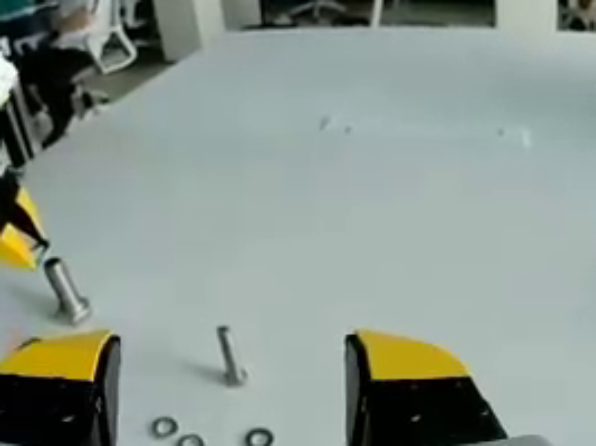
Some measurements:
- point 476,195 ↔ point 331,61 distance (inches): 22
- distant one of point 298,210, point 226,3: point 226,3
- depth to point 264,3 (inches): 165
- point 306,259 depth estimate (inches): 18
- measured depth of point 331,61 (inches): 37
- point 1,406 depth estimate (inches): 3
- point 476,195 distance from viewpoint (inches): 20
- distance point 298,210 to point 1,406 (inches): 18
